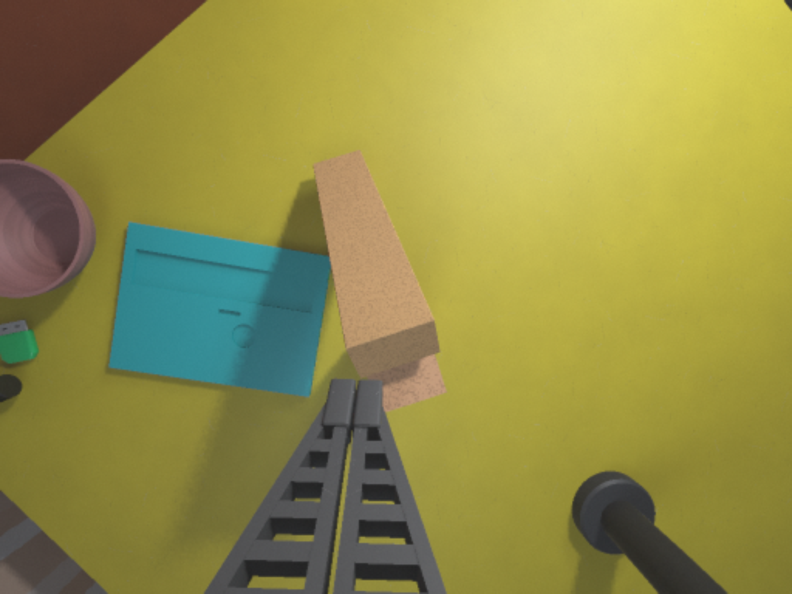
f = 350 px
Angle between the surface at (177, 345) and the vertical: 90°
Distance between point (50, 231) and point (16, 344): 12 cm
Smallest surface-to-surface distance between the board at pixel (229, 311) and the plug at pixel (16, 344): 8 cm
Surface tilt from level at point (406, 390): 0°
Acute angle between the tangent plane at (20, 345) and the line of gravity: 88°
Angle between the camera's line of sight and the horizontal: 86°
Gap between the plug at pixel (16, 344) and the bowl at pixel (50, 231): 5 cm
